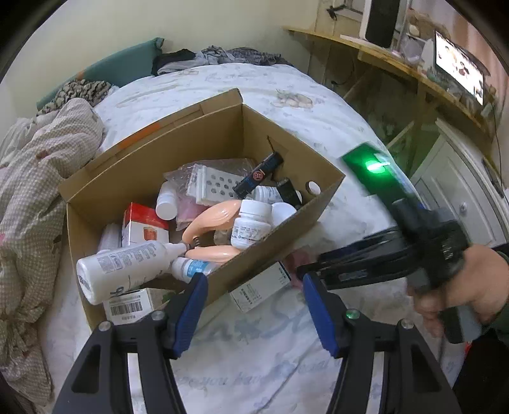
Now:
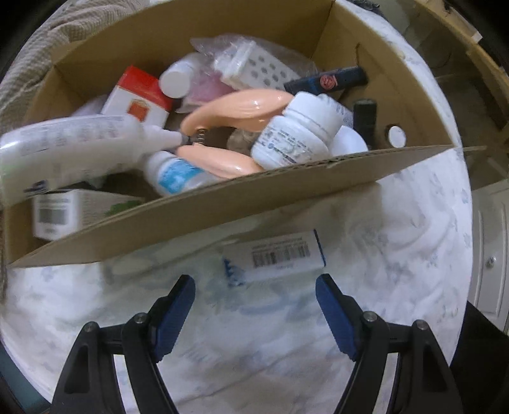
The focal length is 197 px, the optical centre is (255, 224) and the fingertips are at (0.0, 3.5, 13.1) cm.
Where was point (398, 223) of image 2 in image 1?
[345, 239]
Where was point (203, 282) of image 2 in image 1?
[231, 328]
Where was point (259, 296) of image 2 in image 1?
[269, 323]
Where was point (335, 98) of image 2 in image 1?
[267, 181]
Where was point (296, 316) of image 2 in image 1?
[299, 327]
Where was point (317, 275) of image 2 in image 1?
[297, 296]
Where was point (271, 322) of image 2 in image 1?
[284, 337]
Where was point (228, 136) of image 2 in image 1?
[213, 236]
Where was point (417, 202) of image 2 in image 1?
[354, 217]
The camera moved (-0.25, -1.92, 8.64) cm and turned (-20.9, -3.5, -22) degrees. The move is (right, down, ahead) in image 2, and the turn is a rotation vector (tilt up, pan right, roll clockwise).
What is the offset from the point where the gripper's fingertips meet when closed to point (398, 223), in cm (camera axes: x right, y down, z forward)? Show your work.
Same point in image 1: (345, 239)
Lens distortion: too large to triangulate
Estimated depth ≈ 15.9 cm
Right of the camera ≈ 14.3 cm
Down from the camera ≈ -0.1 cm
Offset = (right, down, depth) - fingertips = (14.3, -0.1, 15.9) - (0.0, 3.5, 13.1) = (14.3, -3.6, 2.8) cm
Between the fingers? no
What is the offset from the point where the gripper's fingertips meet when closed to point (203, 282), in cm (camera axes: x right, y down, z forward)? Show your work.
Same point in image 1: (231, 328)
Lens distortion: too large to triangulate
Estimated depth ≈ 13.6 cm
Right of the camera ≈ -3.8 cm
Down from the camera ≈ 4.2 cm
Offset = (right, down, depth) - fingertips = (-3.8, 4.2, 13.6) - (0.0, 3.5, 13.1) = (-3.8, 0.7, 0.5) cm
Between the fingers? maybe
